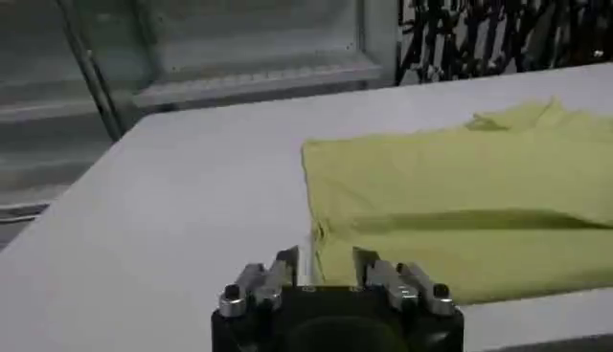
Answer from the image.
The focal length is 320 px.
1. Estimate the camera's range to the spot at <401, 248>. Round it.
0.30 m.
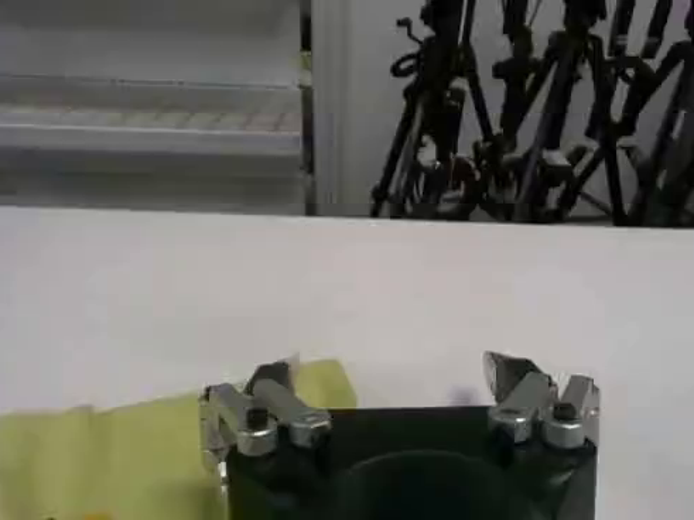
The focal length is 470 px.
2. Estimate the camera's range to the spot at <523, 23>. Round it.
0.86 m.
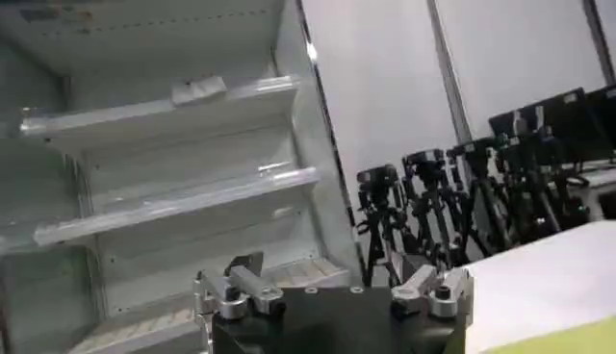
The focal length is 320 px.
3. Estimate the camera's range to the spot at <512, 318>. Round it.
0.42 m.
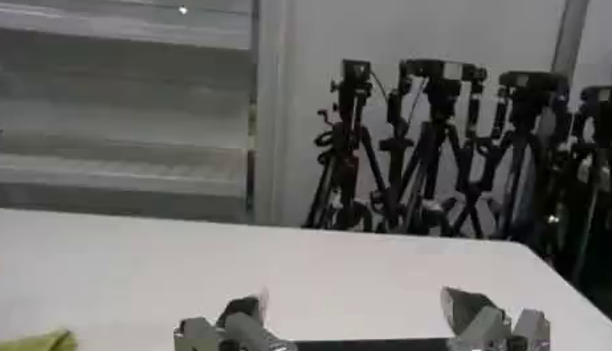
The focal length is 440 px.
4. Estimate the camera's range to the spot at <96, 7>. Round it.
1.47 m.
